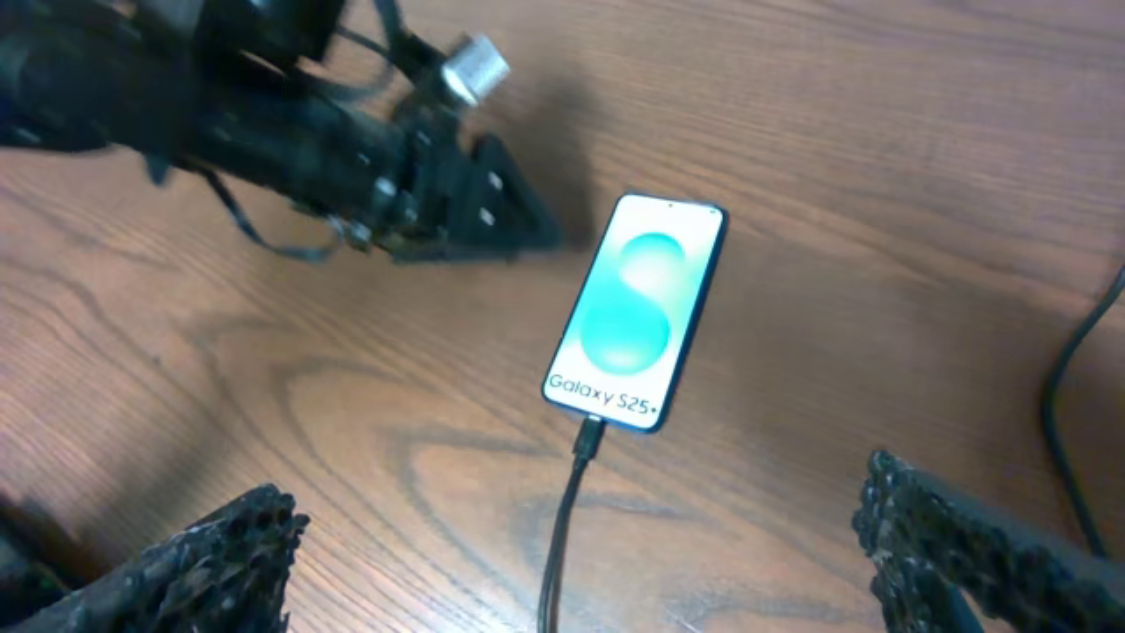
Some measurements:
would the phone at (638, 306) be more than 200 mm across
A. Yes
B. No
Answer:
B
